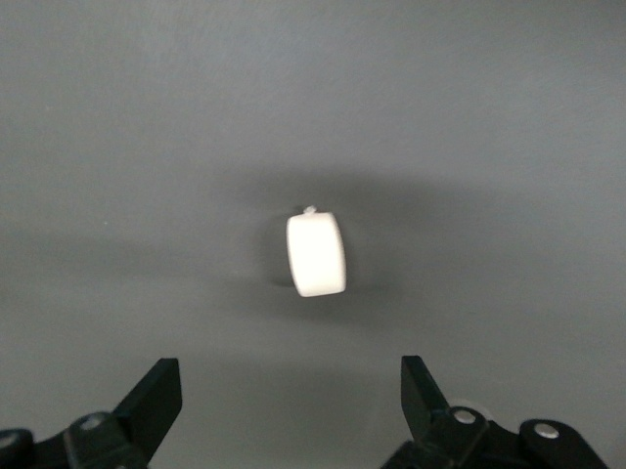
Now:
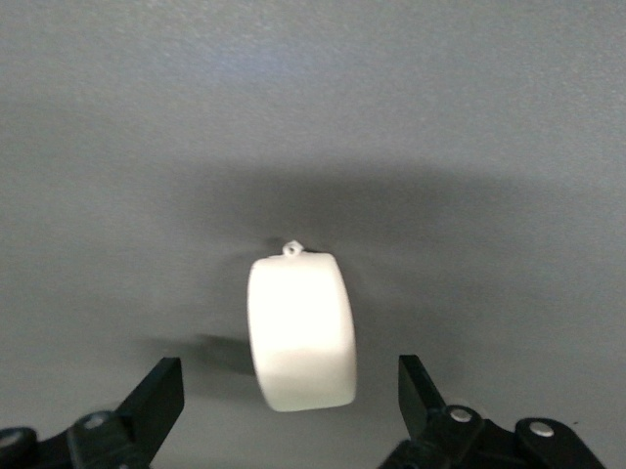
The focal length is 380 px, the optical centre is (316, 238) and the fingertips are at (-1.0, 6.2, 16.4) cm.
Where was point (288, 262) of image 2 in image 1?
[307, 218]
